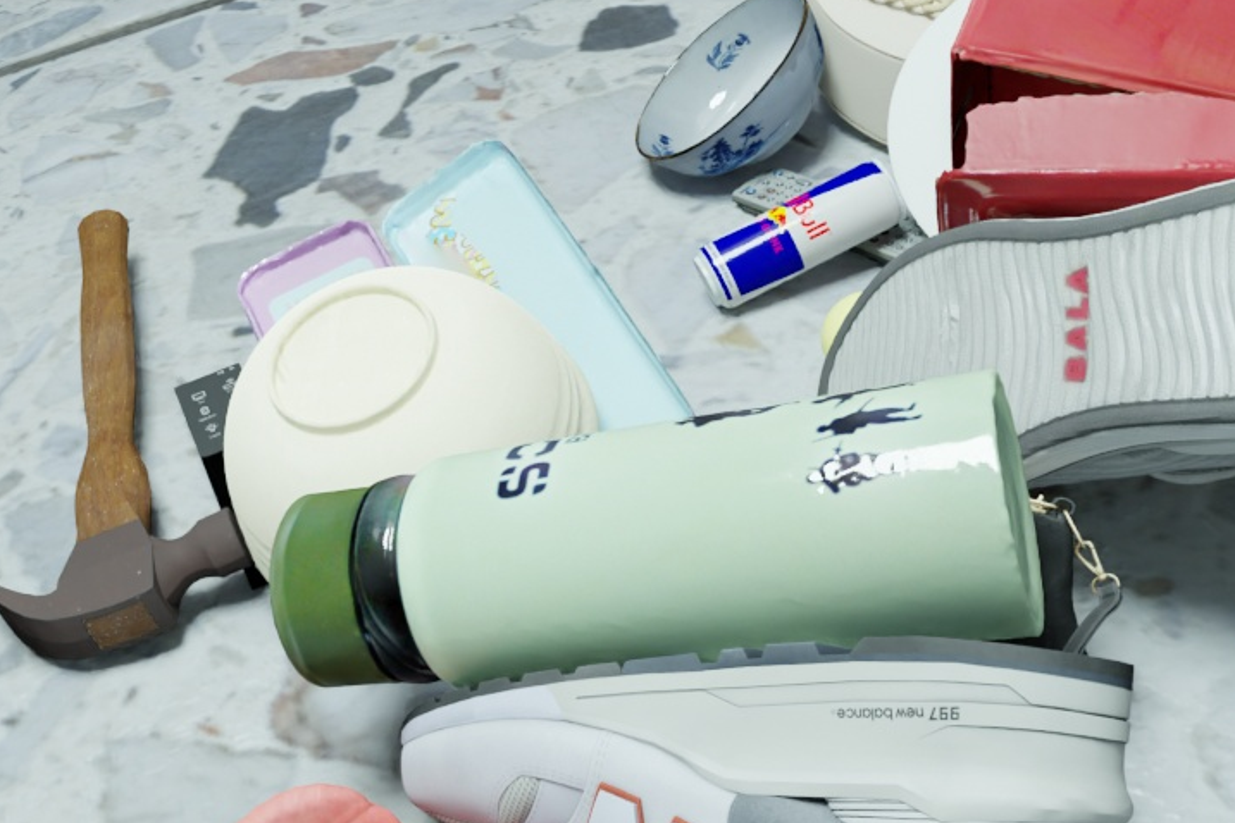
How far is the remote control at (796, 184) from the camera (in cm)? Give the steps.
Edge pixels: (746, 181), (913, 246)
Actual size across the view ≈ 8.6 cm
Size in the image = sqrt((913 - 746)^2 + (246 - 181)^2) = 179 px
Focal length ≈ 1580 px
Distance = focal length * actual size / size in the image = 1580 * 8.6 / 179 = 75.9 cm
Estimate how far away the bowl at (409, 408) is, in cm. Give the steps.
Edge pixels: (232, 510), (573, 359)
Actual size across the view ≈ 14.2 cm
Size in the image = sqrt((573 - 232)^2 + (510 - 359)^2) = 373 px
Distance = focal length * actual size / size in the image = 1580 * 14.2 / 373 = 60.2 cm
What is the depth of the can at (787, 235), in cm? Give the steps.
Edge pixels: (704, 282), (894, 187)
Actual size across the view ≈ 9.8 cm
Size in the image = sqrt((894 - 704)^2 + (282 - 187)^2) = 212 px
Distance = focal length * actual size / size in the image = 1580 * 9.8 / 212 = 73.0 cm
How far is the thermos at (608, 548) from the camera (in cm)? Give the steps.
Edge pixels: (272, 611), (1026, 499)
Actual size across the view ≈ 23.5 cm
Size in the image = sqrt((1026 - 272)^2 + (611 - 499)^2) = 762 px
Distance = focal length * actual size / size in the image = 1580 * 23.5 / 762 = 48.7 cm
